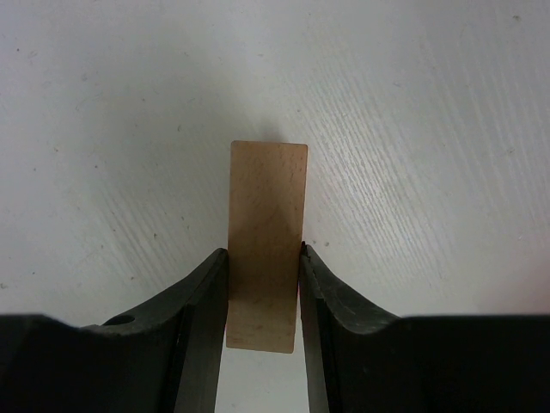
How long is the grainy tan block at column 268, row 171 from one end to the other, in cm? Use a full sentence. Physically, the grainy tan block at column 268, row 171 is about 9.0cm in length.
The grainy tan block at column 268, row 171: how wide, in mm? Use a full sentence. The physical width of the grainy tan block at column 268, row 171 comes out to 30mm.
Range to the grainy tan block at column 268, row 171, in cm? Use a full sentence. Seen from the camera, the grainy tan block at column 268, row 171 lies at a depth of 13.5cm.
